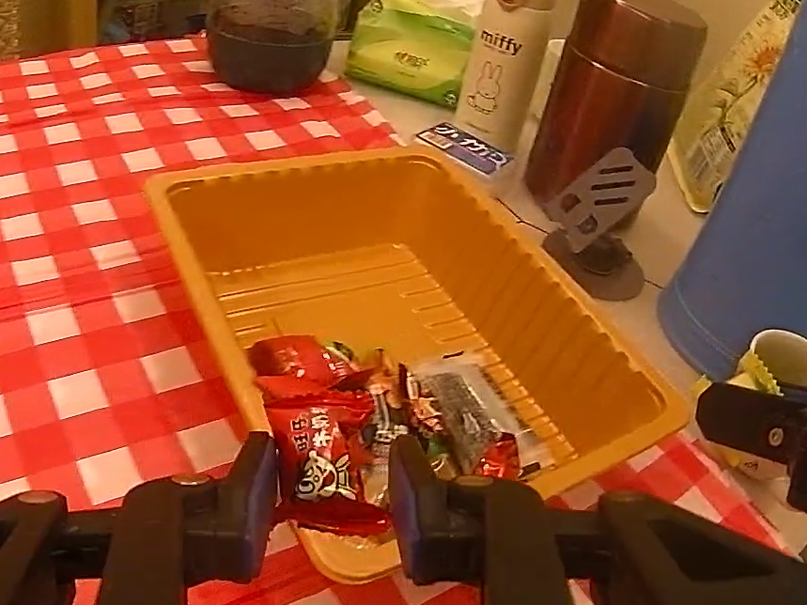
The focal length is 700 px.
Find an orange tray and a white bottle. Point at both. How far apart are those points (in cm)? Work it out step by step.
Orange tray: at (366, 250), depth: about 49.5 cm
White bottle: at (507, 51), depth: about 58.4 cm
Gap in the image plane: about 22.2 cm
Depth gap = 58.4 - 49.5 = 8.9 cm
Total distance = sqrt(gap in the image plane^2 + depth gap^2) = sqrt(22.2^2 + 8.9^2) = 23.9 cm
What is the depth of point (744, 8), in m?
0.930
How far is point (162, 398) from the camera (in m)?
0.369
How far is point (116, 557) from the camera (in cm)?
7.7
